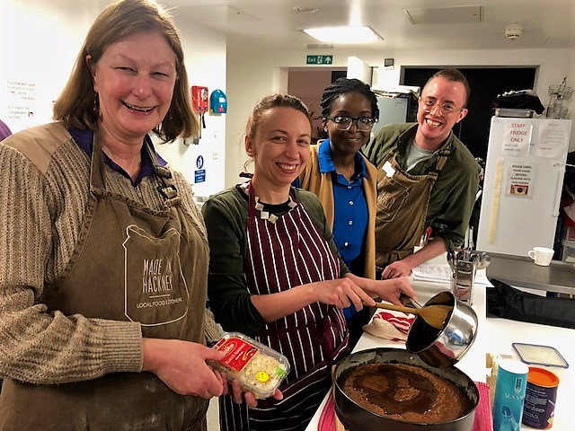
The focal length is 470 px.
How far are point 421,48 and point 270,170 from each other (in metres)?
4.46

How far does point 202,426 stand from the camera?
3.68 ft

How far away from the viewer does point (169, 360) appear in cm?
86

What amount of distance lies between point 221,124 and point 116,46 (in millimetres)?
3757

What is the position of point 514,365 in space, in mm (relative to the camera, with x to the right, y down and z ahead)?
(482, 318, 1004)

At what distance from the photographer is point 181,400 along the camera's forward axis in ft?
3.26

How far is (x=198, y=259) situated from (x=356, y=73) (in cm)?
395

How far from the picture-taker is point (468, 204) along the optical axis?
7.05 feet

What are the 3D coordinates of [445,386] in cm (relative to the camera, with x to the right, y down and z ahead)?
(34, 37, 101)

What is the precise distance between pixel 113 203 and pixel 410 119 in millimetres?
4495

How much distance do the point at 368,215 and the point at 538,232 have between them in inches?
116

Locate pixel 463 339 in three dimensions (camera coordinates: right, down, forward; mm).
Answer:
(383, 272, 1030)

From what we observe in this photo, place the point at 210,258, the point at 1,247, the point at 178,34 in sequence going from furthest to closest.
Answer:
the point at 210,258 → the point at 178,34 → the point at 1,247

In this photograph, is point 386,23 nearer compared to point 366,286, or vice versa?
point 366,286

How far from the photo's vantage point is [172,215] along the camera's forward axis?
39.6 inches

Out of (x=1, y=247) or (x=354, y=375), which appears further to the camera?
(x=354, y=375)

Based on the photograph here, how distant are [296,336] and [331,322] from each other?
129mm

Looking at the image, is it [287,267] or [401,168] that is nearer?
[287,267]

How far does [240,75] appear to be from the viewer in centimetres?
608

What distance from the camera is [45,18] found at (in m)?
2.69

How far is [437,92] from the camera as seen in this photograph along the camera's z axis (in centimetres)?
207

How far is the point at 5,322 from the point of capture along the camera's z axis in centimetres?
74

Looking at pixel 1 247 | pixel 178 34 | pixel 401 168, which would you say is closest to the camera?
pixel 1 247
